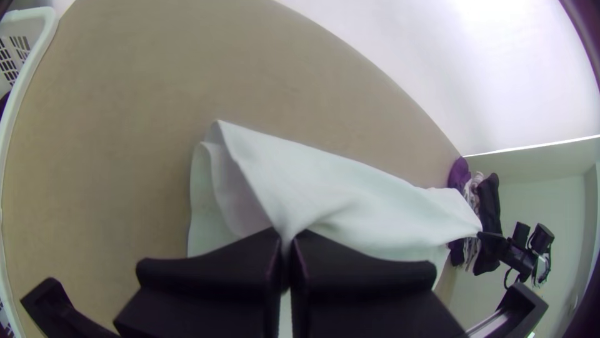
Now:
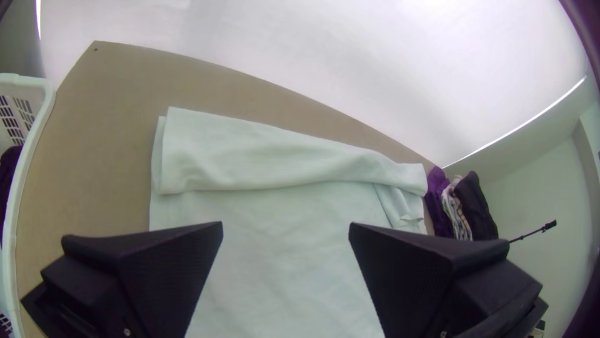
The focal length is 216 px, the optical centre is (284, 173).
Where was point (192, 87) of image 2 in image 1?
[240, 17]
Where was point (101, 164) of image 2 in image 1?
[110, 108]
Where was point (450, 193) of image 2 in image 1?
[472, 189]
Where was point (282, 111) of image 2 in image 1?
[340, 64]
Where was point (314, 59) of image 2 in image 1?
[374, 15]
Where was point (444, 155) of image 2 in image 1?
[468, 143]
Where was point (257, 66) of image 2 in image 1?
[308, 8]
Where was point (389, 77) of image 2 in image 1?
[444, 56]
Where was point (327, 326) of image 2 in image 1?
hidden
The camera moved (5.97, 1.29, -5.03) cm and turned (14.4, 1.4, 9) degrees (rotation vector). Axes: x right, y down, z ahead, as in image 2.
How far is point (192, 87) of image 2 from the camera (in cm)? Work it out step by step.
Match in image 1: (240, 17)
Lens distortion: too large to triangulate
Depth ≈ 29.6 cm
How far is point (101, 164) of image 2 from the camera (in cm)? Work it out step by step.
Match in image 1: (110, 108)
Lens distortion: too large to triangulate
Depth ≈ 19.1 cm
